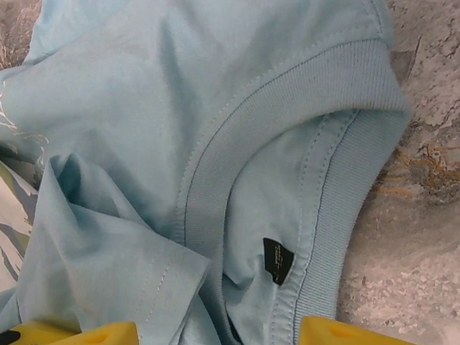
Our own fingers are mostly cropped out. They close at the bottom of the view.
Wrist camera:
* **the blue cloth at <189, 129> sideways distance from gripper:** Left: 1.2 cm.
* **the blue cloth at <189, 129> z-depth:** 15.1 cm.
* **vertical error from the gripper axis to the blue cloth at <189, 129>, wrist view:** Up: 3.9 cm.
